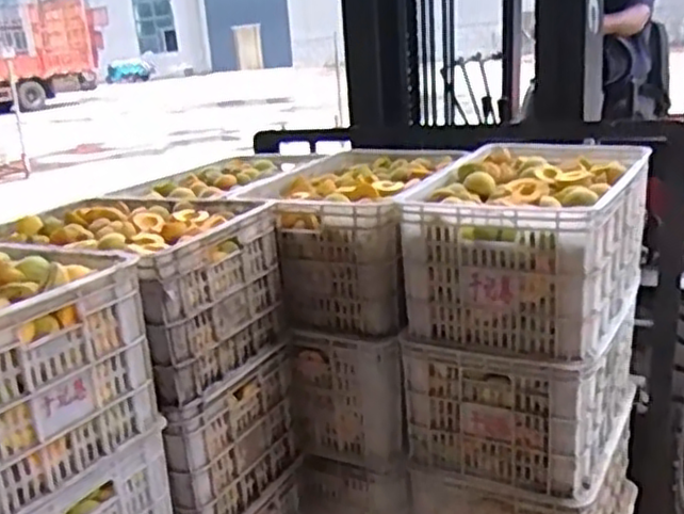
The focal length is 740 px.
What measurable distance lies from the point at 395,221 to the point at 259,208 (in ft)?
0.81

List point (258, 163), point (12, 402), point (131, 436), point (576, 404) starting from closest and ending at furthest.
point (12, 402), point (131, 436), point (576, 404), point (258, 163)

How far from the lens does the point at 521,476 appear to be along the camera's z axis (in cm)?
131.5

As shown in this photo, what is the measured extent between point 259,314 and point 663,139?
1038 mm

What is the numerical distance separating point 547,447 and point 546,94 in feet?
3.50

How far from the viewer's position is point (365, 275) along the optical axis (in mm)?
1373

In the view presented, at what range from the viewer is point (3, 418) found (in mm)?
897

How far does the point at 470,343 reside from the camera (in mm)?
1301

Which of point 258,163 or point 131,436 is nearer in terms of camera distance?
point 131,436

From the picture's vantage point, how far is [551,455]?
1270 millimetres

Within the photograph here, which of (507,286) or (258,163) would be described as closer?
(507,286)

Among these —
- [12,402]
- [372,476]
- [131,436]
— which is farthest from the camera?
[372,476]

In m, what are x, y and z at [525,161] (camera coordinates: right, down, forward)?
(0.368, -0.191, 1.503)

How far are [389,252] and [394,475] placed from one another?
0.46 m

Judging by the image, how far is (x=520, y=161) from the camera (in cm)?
150.4

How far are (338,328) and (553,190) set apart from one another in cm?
46.7

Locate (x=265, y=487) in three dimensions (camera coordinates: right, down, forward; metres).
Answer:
(-0.144, 0.435, 1.384)

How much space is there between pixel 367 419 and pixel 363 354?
0.455 feet

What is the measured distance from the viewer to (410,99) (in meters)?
2.26

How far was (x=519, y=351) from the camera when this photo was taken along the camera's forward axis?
1.25m

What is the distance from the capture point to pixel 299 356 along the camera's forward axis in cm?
146.0

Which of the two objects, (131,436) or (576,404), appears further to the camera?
(576,404)

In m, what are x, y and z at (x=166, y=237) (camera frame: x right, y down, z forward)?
(-0.300, -0.034, 1.262)
